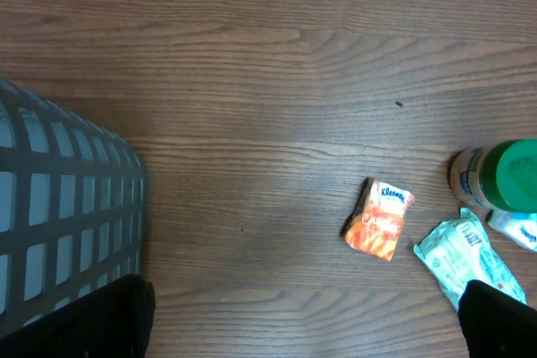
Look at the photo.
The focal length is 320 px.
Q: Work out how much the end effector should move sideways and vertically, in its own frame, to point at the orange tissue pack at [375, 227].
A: 7.2 centimetres right, 11.4 centimetres down
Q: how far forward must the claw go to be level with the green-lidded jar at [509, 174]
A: 18.0 centimetres
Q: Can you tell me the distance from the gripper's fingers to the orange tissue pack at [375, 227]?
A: 24.3 centimetres
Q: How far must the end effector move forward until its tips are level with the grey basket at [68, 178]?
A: 10.2 centimetres
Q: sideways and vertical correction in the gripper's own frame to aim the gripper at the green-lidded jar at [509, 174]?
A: 17.7 centimetres right, 4.5 centimetres down
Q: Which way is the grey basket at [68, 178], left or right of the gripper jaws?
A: Left
